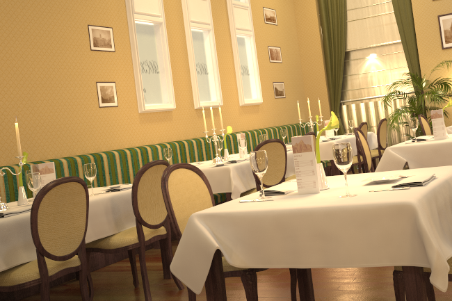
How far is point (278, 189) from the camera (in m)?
3.124
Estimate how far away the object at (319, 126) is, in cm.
928.5
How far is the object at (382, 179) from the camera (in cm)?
299.2
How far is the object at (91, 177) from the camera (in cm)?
440.5
